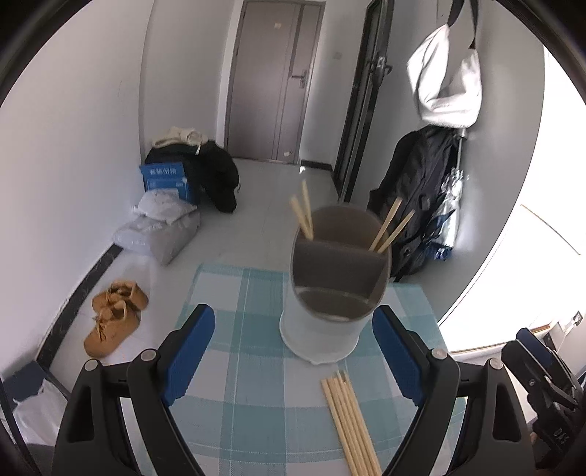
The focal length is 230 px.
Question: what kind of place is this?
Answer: It's an indoor room with pale walls, a door and bags along the sides.

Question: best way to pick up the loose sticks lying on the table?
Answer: grip gently across the middle

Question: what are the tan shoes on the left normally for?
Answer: They're worn on the feet for walking.

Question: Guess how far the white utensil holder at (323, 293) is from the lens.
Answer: approx. 9.1 inches

